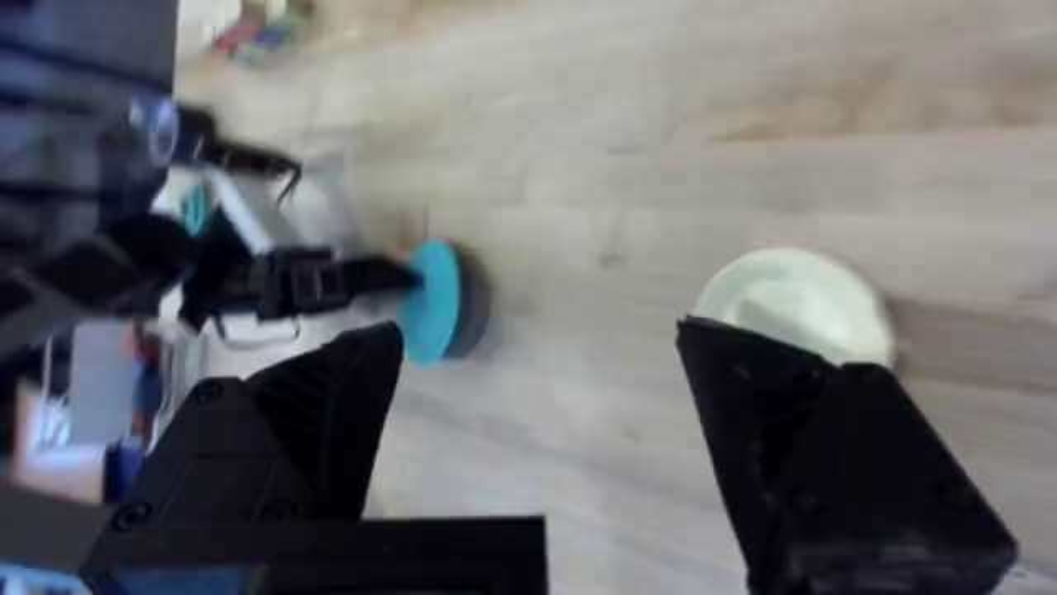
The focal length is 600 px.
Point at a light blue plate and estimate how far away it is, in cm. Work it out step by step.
Pixel: (431, 303)
Edge pixels: (422, 364), (439, 241)
Apparent span = sqrt((439 - 422)^2 + (364 - 241)^2) = 124 px
Physical span: about 10.9 cm
Distance from the camera = focal length * physical span / apparent span = 600 * 10.9 / 124 = 52.7 cm
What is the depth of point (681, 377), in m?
0.414
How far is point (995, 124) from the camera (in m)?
0.314
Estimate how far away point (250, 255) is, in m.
0.557
